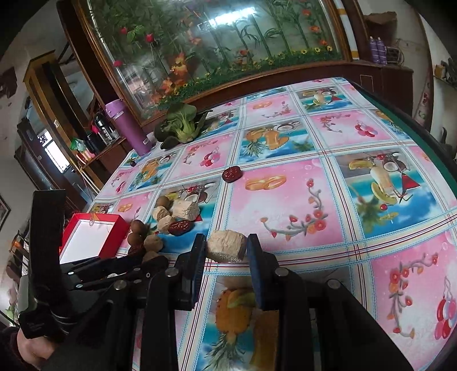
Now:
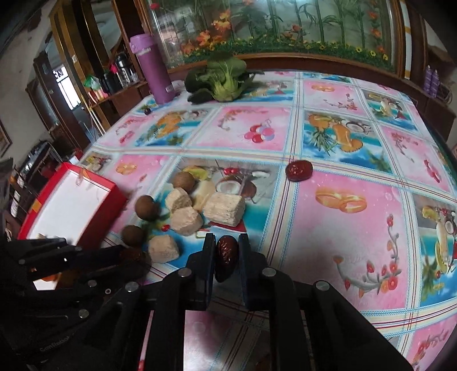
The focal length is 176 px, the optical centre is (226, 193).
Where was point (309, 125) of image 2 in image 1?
[245, 141]
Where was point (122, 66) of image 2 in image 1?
[102, 125]
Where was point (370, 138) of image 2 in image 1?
[297, 131]
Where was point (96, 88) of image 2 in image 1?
[82, 149]
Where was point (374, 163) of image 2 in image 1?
[297, 148]
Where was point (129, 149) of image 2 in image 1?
[124, 194]
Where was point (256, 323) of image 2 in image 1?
[212, 271]
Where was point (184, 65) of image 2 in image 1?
[158, 113]
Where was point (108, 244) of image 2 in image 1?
[120, 256]
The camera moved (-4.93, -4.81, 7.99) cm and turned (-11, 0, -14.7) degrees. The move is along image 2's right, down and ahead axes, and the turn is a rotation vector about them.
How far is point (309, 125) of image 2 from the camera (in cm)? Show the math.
In image 1: (245, 141)
Lens distortion: too large to triangulate
Depth ≈ 21.7 cm
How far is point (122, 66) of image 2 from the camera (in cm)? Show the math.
In image 1: (102, 125)
Lens distortion: too large to triangulate
Depth ≈ 116.2 cm
